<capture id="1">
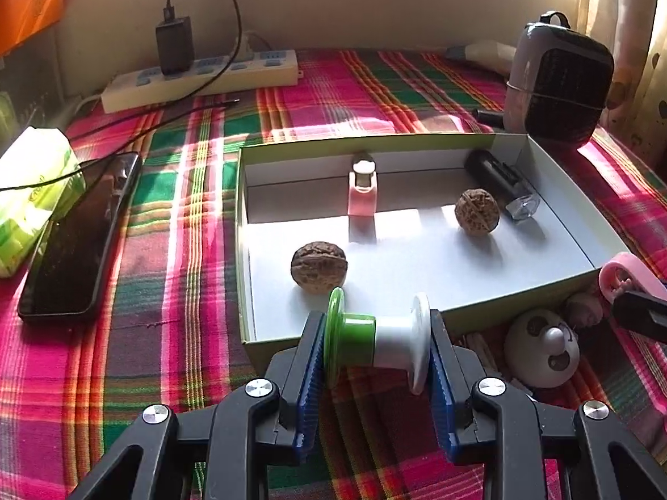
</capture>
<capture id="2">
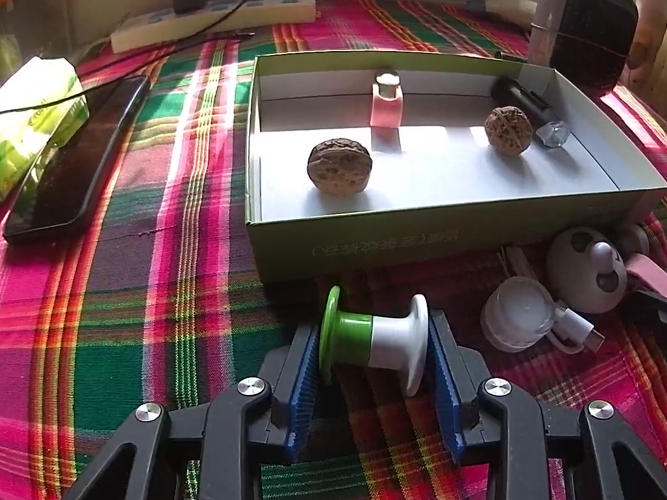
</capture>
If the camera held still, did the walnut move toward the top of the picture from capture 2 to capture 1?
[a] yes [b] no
[b]
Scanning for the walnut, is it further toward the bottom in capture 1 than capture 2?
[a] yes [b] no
[a]
